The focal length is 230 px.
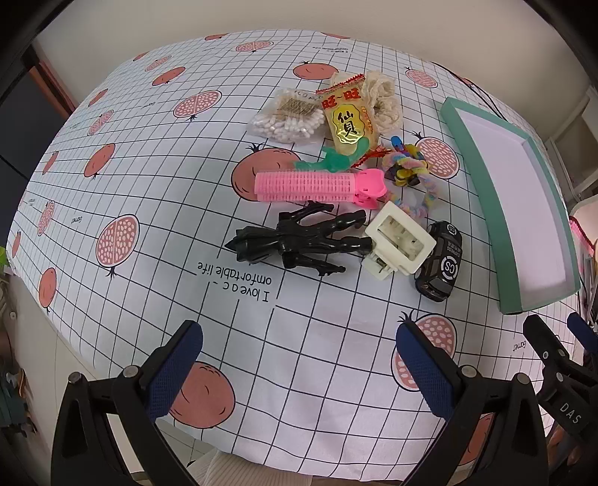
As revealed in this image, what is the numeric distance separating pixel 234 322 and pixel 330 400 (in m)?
0.10

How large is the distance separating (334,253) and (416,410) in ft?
0.55

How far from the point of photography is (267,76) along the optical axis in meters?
0.28

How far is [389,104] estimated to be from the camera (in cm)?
22.9

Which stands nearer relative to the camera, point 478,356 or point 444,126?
point 478,356

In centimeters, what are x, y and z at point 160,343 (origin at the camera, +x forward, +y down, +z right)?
(17.1, 7.8, -12.5)

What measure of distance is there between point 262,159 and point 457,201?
223mm

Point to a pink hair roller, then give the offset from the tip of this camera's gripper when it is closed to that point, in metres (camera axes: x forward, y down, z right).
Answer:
(317, 184), offset (0.057, -0.097, 0.017)

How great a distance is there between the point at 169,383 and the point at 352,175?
0.630 ft

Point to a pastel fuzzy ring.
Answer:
[411,179]

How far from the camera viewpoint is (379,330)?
0.17 metres

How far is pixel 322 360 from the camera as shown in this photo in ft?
0.56

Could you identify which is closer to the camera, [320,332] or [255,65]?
[320,332]

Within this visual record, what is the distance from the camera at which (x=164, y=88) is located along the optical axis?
0.930ft

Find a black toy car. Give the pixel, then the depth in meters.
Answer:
[441, 261], 0.167 meters

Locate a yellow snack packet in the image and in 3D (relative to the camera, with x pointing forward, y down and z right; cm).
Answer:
[349,119], at (19.7, -13.8, 5.2)

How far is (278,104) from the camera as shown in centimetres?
21.6

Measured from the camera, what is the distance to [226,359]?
169 millimetres

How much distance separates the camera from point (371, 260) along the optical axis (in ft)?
0.61

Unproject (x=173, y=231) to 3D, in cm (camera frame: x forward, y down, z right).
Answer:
(20.1, -2.5, -12.2)

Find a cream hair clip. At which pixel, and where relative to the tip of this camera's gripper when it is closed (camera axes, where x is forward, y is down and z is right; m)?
(400, 241), offset (0.036, -0.047, 0.080)

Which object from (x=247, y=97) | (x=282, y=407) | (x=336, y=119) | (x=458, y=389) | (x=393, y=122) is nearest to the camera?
(x=458, y=389)
